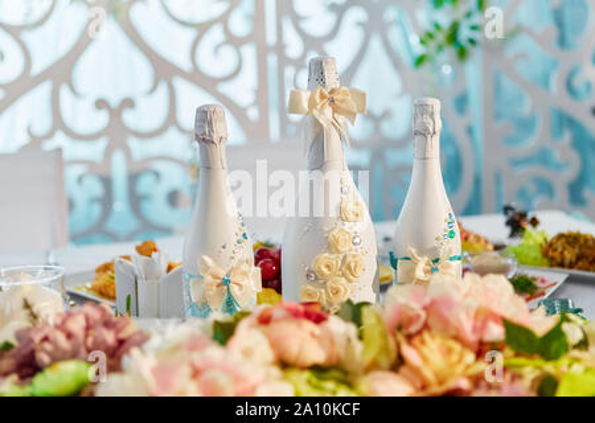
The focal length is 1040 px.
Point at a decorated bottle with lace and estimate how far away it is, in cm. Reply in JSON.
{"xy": [329, 202], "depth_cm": 131.1}
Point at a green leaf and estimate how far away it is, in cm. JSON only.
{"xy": [376, 341], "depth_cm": 89.7}
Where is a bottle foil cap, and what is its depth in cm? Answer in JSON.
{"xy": [427, 116], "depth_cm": 132.6}
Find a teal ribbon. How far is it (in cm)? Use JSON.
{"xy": [433, 261], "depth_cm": 132.4}
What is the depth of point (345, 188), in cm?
131.3
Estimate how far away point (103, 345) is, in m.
0.91
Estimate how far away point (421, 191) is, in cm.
134.2
